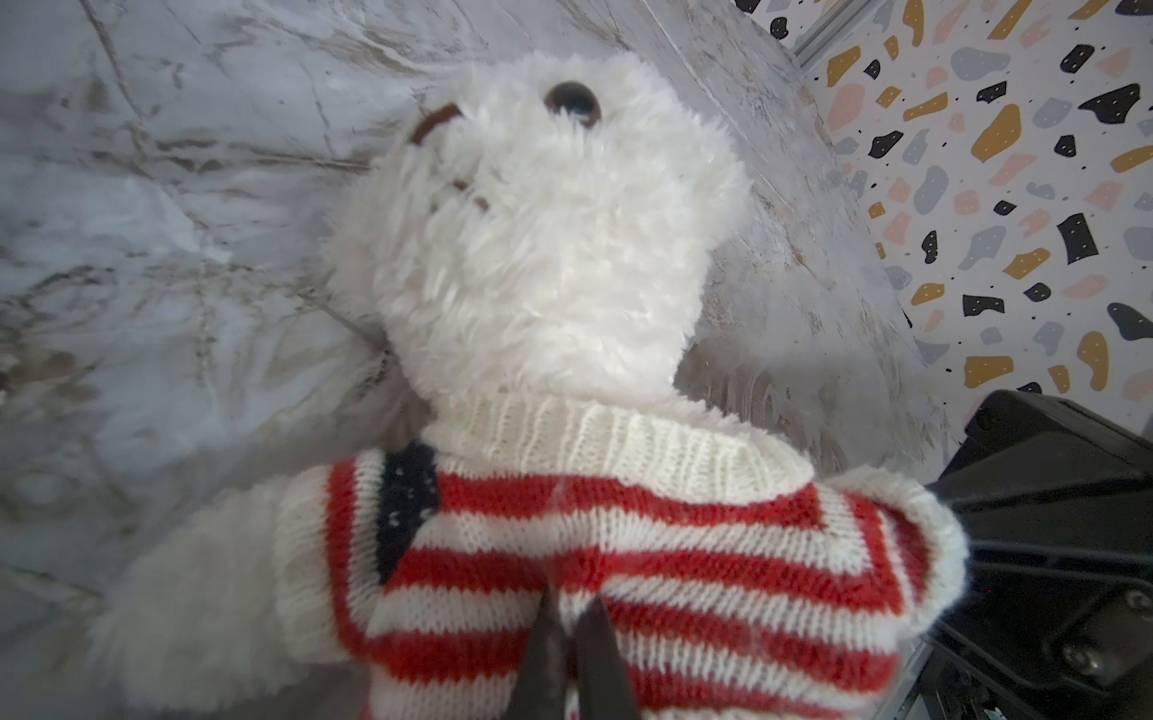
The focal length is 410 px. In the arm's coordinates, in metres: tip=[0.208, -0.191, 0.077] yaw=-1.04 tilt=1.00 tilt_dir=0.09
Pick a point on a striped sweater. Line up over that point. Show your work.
Striped sweater: at (766, 578)
Spot straight below the gripper: (566, 614)
Offset right in the picture ≈ 0.030 m
Offset up in the picture ≈ 0.007 m
Picture right, in the arm's axes = (cos(yaw), sin(yaw)) = (cos(-1.04), sin(-1.04)) = (0.506, -0.862)
Picture up, in the arm's axes = (-sin(yaw), cos(yaw)) = (0.862, 0.506)
Move = offset right × picture right + offset up × picture up = 0.030 × (0.506, -0.862) + 0.007 × (0.862, 0.506) = (0.021, -0.022) m
Target = tip + move = (0.208, -0.191) + (0.021, -0.022) = (0.229, -0.213) m
Distance to move = √(0.021² + (-0.022)²) = 0.030 m
Lined up already (within 0.02 m)? 0.030 ≥ 0.02, so no
